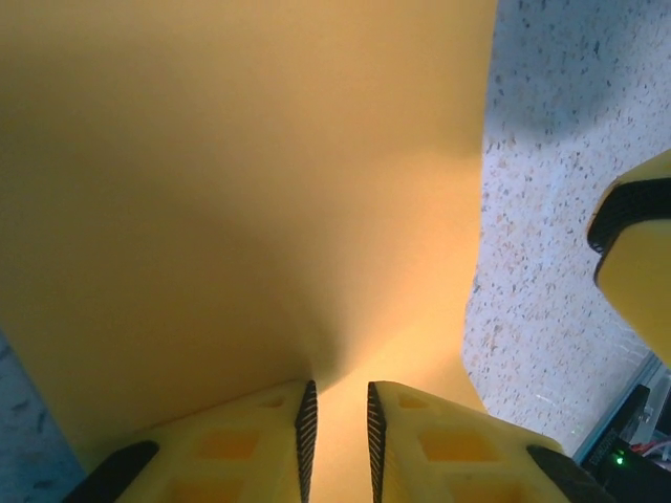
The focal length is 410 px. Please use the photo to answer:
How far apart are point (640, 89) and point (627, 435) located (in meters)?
0.365

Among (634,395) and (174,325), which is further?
(634,395)

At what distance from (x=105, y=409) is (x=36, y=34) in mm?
52

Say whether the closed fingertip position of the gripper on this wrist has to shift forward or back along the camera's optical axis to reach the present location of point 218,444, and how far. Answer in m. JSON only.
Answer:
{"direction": "back", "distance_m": 0.027}

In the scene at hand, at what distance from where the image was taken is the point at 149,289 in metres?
0.062

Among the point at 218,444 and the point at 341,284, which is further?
the point at 341,284

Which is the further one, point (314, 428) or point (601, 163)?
point (601, 163)

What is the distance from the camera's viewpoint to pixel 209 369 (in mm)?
73

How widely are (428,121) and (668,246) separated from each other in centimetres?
5.0

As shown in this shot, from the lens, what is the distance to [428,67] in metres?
0.086

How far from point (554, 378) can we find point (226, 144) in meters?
0.219

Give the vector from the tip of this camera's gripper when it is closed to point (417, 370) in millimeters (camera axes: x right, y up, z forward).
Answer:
(23, -1, 28)

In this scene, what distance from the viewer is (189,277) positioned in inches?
2.57

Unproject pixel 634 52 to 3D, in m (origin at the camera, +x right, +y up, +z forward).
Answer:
(0.112, 0.074, 0.151)

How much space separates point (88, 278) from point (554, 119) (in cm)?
13.4

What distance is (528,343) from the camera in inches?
6.85

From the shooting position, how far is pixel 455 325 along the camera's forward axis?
5.03 inches

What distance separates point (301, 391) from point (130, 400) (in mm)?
31

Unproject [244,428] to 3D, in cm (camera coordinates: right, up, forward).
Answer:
(-1.5, -3.0, 6.9)

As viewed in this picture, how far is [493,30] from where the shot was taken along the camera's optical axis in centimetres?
9.6

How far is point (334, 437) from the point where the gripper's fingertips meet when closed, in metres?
0.017

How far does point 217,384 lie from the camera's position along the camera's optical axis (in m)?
0.075

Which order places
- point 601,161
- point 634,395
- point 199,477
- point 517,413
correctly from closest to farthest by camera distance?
1. point 199,477
2. point 601,161
3. point 517,413
4. point 634,395

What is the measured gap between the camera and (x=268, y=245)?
0.074 m

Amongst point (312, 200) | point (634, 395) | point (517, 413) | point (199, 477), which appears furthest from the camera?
point (634, 395)

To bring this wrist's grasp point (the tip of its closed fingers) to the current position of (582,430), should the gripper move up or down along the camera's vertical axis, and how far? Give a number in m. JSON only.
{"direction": "down", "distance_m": 0.101}

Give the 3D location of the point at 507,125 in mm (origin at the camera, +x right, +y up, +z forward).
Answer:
(48, 35, 112)
